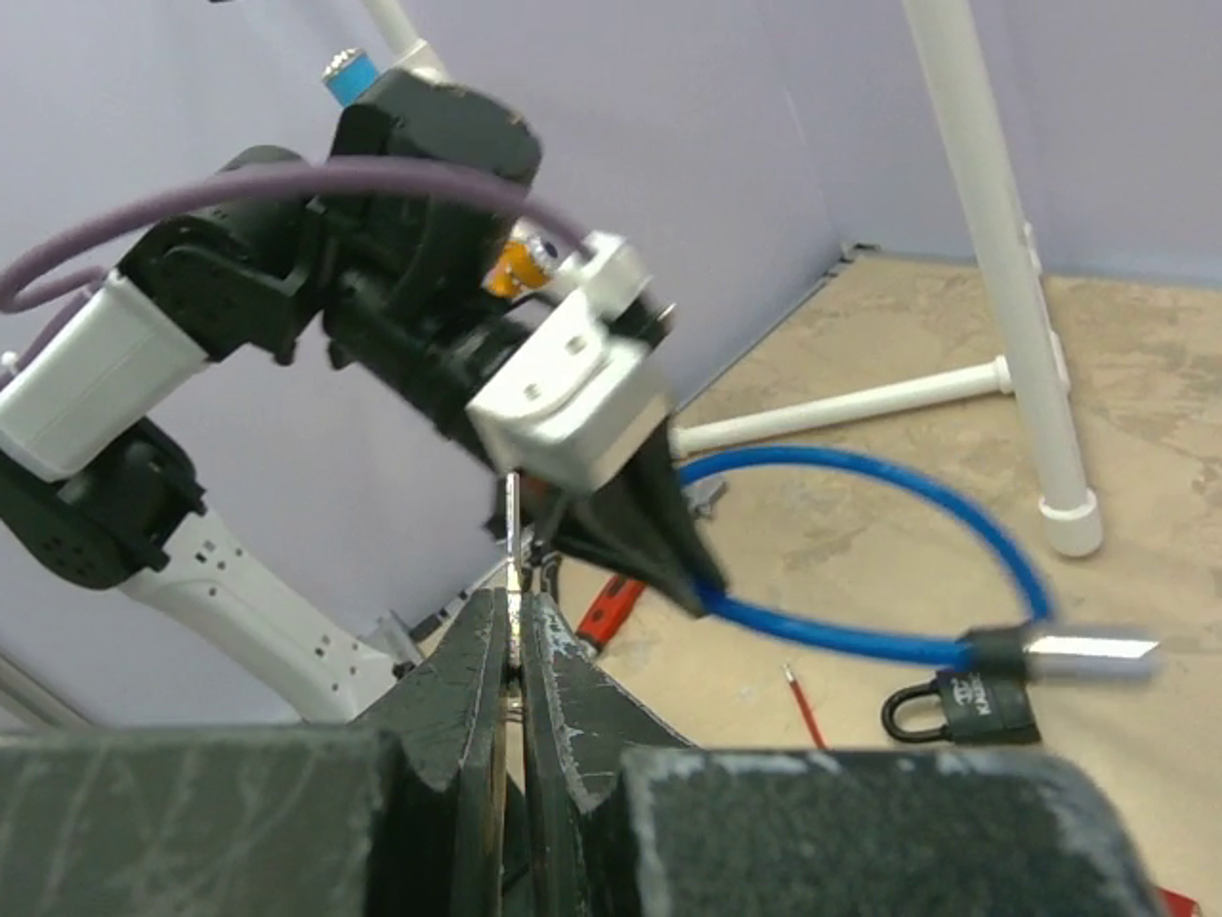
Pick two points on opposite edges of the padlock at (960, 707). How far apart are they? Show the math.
Physical span ≈ 8.8 cm
Opposite edges: (883, 707), (1030, 707)
Span in the image = 1030 - 883 = 147 px
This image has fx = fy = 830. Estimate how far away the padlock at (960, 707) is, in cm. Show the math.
Depth = focal length × physical span / span in the image = 830 × 8.8 / 147 = 49.7 cm
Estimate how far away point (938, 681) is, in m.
0.54
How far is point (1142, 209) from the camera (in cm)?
71.7
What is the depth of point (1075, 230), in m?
0.78
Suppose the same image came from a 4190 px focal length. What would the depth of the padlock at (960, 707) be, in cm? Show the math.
Depth = focal length × physical span / span in the image = 4190 × 8.8 / 147 = 250.8 cm
